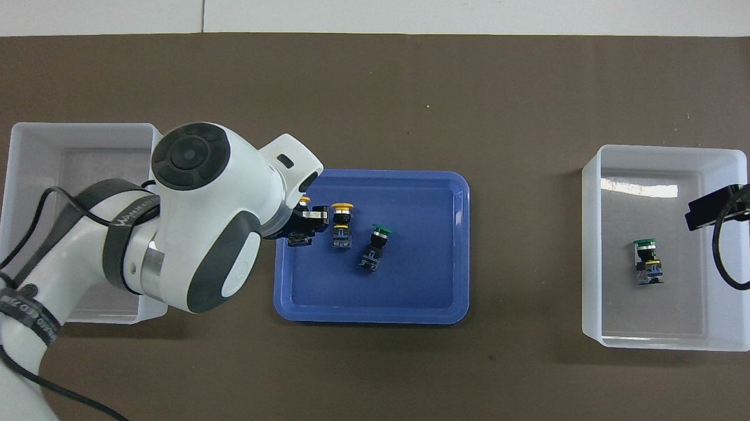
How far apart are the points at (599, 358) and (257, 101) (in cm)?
76.9
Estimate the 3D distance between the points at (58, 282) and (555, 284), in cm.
71.5
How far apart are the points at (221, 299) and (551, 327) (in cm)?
58.5
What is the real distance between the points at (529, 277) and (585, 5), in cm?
53.0
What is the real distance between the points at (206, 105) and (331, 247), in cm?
35.3
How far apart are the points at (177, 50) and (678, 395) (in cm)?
108.8
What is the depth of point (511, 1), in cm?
91.2
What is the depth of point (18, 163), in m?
0.785
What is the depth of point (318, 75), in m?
0.887
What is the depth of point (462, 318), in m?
0.826
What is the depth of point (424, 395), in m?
0.829
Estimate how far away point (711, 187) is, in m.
0.841
